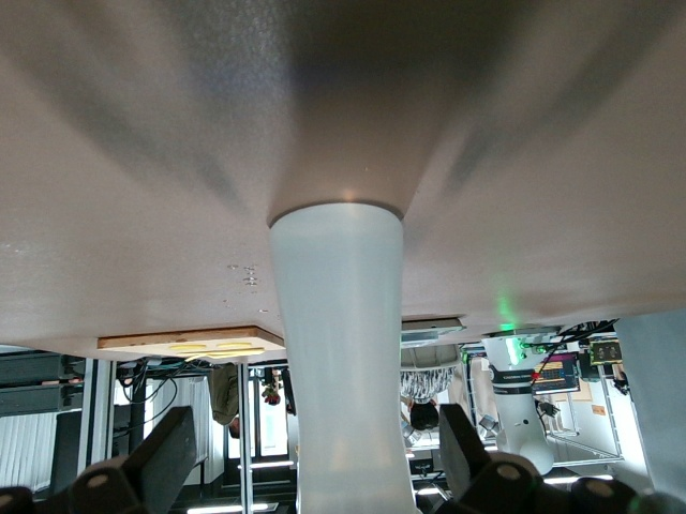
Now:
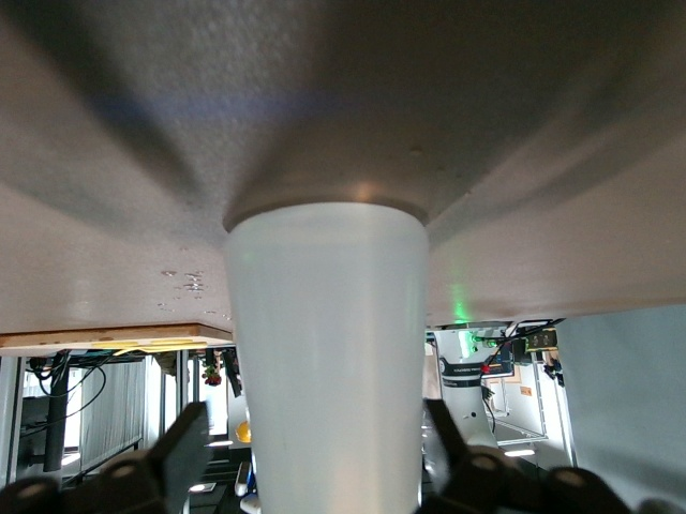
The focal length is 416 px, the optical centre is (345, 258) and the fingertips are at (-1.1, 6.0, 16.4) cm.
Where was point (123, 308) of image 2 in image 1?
[197, 307]
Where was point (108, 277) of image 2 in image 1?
[185, 273]
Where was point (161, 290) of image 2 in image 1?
[226, 285]
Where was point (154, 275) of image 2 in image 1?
[221, 269]
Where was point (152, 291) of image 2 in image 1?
[219, 286]
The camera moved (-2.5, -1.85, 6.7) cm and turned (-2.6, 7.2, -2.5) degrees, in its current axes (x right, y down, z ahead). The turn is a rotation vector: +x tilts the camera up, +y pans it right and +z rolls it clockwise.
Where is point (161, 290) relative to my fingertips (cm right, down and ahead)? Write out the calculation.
Match in image 1: (226, 285)
Lens distortion: small
Without the rotation = (226, 285) rotated by (2.6, -7.2, 2.5) degrees = (167, 260)
Disparity in y = 260 - 290 = -30 px
Pixels from centre = 260 - 258 = 2 px
Depth = (focal length * move down - pixels from centre * move ahead) / disparity = (416 * (-1.85) - 2 * 6.7) / (-30) = (-769.6 - 13.4) / (-30) = -783 / (-30) = 26.1 cm
Right of the camera = (x - centre x) * depth / focal length = (161 - 345) * 26.1 / 416 = -11.5 cm
Down from the camera = (y - centre y) * depth / focal length = (290 - 258) * 26.1 / 416 = 2.0 cm
Offset = (right, down, depth) - fingertips = (-11.5, 2.0, 26.1) - (-1.1, 6.0, 16.4) = (-10.4, -4.0, 9.7) cm
Between the fingers? no
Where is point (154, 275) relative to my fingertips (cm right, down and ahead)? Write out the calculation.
Match in image 1: (221, 269)
Lens distortion: small
Without the rotation = (221, 269) rotated by (2.6, -7.2, 2.5) degrees = (162, 243)
Disparity in y = 243 - 275 = -32 px
Pixels from centre = 243 - 258 = -15 px
Depth = (focal length * move down - pixels from centre * move ahead) / disparity = (416 * (-1.85) - (-15) * 6.7) / (-32) = (-769.6 - (-100.5)) / (-32) = -669.1 / (-32) = 20.9 cm
Right of the camera = (x - centre x) * depth / focal length = (154 - 345) * 20.9 / 416 = -9.6 cm
Down from the camera = (y - centre y) * depth / focal length = (275 - 258) * 20.9 / 416 = 0.9 cm
Offset = (right, down, depth) - fingertips = (-9.6, 0.9, 20.9) - (-1.1, 6.0, 16.4) = (-8.5, -5.1, 4.5) cm
Between the fingers? no
